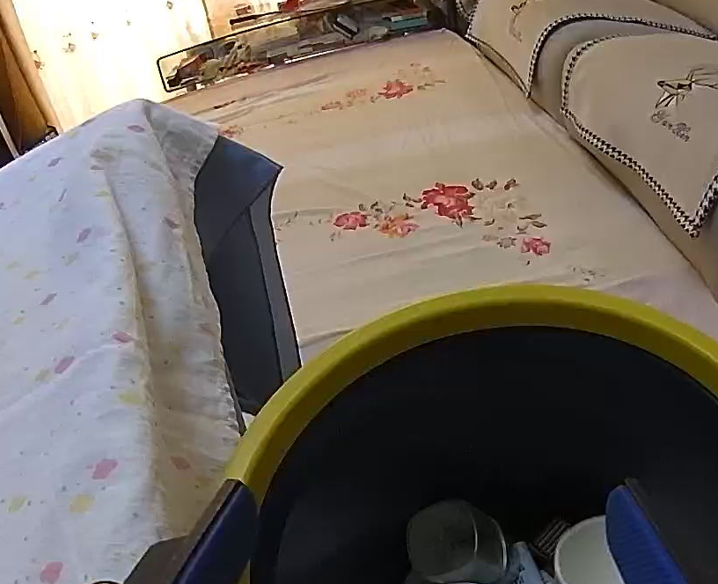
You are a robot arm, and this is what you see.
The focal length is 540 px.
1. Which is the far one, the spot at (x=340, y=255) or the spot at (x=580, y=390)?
The spot at (x=340, y=255).
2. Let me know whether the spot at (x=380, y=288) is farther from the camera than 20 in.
Yes.
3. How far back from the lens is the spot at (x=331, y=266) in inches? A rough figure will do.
~41 in.
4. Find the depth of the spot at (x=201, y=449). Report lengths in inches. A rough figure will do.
~9 in.
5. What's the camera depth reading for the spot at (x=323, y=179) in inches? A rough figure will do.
~52 in.
